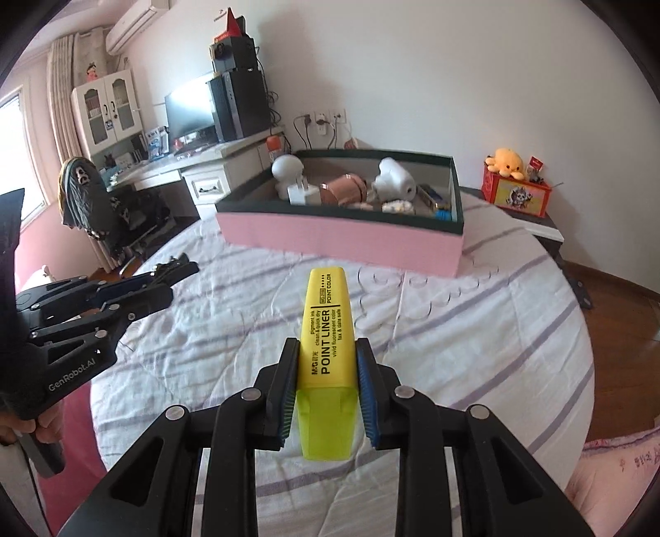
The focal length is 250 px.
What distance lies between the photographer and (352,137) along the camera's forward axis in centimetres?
118.5

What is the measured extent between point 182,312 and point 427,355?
0.224 metres

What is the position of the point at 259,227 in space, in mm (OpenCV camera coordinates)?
(-74, -62, 277)

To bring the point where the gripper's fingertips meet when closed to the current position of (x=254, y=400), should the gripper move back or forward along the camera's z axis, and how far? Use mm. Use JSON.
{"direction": "back", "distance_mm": 58}

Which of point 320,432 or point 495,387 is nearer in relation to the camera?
point 320,432

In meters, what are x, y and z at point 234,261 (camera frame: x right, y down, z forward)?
(-0.103, -0.024, 0.280)

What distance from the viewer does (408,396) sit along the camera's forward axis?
0.231ft

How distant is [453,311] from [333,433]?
14.4 centimetres

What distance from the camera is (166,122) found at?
146.2 cm

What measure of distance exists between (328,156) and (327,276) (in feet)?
1.171

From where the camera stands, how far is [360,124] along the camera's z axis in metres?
1.118

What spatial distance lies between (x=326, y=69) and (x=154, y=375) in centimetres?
141.4

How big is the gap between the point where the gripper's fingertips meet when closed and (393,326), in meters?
0.078

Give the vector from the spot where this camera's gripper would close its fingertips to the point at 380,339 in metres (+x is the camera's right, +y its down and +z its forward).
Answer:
(0.039, 0.005, 0.051)

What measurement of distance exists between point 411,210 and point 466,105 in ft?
3.636

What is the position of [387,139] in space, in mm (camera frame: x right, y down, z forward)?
(323, -731, 1125)

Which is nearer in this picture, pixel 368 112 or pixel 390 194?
pixel 390 194

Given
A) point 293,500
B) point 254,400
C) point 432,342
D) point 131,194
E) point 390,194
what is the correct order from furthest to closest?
1. point 131,194
2. point 390,194
3. point 432,342
4. point 293,500
5. point 254,400

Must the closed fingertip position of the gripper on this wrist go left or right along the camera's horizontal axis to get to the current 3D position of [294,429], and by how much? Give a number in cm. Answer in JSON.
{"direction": "left", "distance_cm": 1.9}

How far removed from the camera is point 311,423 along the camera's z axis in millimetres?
90

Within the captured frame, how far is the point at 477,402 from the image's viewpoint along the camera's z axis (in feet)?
0.420

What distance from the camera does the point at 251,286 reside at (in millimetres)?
243

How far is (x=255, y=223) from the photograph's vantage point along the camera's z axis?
0.274 m

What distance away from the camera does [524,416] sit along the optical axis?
0.109 meters

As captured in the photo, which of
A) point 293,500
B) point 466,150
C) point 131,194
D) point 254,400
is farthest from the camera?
point 131,194

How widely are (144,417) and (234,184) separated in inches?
42.08

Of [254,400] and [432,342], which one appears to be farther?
[432,342]
